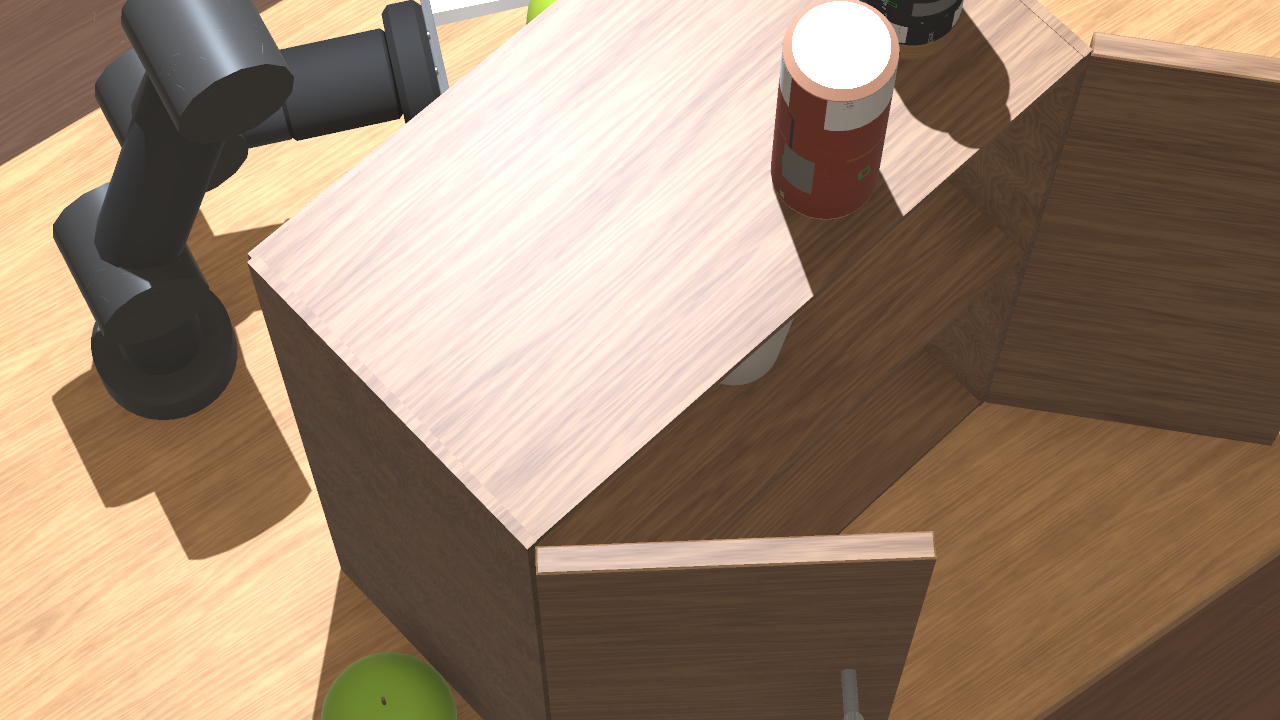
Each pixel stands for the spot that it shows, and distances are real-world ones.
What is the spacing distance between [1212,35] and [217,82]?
77.3 centimetres

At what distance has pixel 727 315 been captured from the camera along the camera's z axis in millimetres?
1403

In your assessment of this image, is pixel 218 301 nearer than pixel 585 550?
No

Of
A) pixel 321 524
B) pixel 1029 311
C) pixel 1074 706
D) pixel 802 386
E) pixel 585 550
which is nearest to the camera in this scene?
pixel 585 550

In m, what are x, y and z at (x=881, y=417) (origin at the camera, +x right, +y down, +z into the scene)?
(0.158, 0.038, 1.894)

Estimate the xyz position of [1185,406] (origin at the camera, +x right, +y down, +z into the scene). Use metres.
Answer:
(0.349, 0.030, 1.853)

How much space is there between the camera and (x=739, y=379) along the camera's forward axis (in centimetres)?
163.4

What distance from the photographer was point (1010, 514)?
187.5cm

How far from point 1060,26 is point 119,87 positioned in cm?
61.7

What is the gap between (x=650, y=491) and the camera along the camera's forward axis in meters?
1.621

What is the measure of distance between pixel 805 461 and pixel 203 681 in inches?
16.18

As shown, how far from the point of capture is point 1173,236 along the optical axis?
1.630m

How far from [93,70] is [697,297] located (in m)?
1.460

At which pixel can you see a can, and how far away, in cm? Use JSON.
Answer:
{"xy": [833, 107], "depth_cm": 130.7}

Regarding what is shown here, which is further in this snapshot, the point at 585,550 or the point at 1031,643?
the point at 1031,643

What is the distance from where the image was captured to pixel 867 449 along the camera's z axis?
1.885 meters

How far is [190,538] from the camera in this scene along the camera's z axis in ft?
6.131

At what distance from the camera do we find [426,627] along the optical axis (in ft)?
5.742
